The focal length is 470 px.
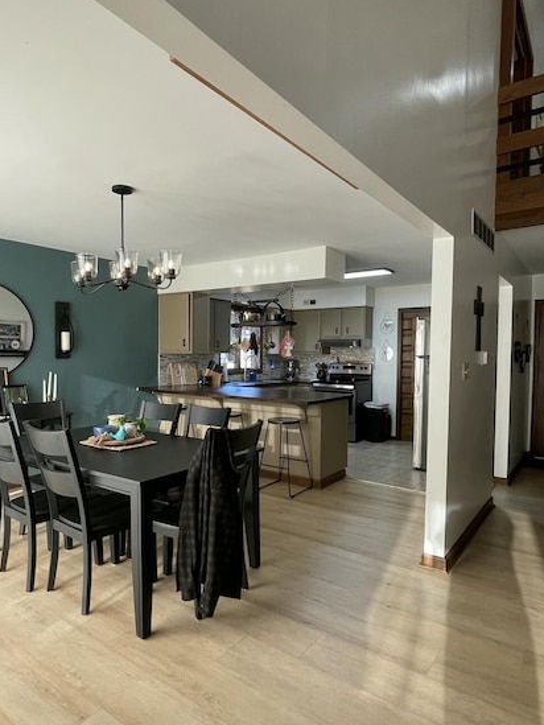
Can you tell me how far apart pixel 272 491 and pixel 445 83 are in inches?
140

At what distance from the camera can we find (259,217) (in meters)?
3.80

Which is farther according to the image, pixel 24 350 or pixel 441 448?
pixel 24 350

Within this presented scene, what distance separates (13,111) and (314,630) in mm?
2857

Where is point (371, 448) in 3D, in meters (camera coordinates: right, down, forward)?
(1.46, 1.27, 6.79)

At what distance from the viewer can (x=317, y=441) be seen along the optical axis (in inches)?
185

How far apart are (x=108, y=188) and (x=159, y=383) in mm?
3439

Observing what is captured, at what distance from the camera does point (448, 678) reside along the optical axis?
1.93 meters

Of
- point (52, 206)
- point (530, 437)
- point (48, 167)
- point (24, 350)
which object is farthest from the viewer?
point (530, 437)

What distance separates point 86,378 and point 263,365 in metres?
3.49

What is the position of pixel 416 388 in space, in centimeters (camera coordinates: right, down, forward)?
(162, 31, 523)

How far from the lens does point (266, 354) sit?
27.1ft

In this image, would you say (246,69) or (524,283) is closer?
(246,69)

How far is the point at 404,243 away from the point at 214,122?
109 inches

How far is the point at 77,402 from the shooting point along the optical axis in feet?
17.6

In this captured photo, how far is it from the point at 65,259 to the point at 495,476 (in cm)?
523

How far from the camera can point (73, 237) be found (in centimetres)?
455

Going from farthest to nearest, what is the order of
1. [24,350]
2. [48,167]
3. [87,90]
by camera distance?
[24,350] → [48,167] → [87,90]

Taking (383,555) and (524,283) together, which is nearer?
(383,555)

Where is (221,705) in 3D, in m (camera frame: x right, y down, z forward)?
(-0.20, 1.33, 1.76)

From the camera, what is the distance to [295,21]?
133 cm

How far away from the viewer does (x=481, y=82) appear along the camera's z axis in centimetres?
324

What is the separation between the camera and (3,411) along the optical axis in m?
4.55
